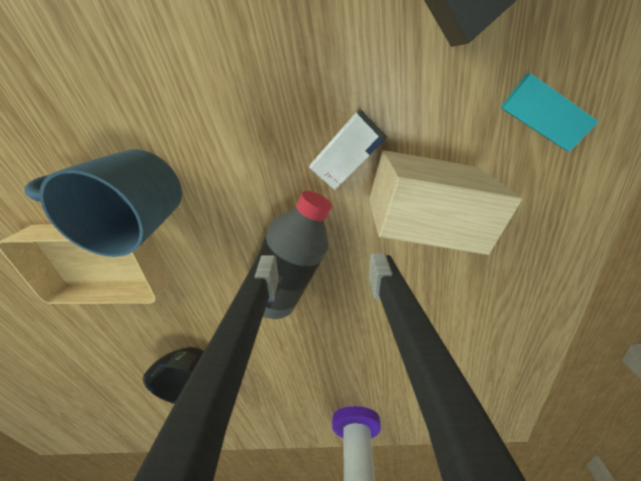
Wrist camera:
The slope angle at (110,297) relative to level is 89 degrees.
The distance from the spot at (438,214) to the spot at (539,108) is 130 mm.
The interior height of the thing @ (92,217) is 69 mm.
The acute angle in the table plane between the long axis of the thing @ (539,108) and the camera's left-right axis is 26 degrees.
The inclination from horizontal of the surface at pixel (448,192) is 1 degree.
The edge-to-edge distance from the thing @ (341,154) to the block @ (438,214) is 8 mm.
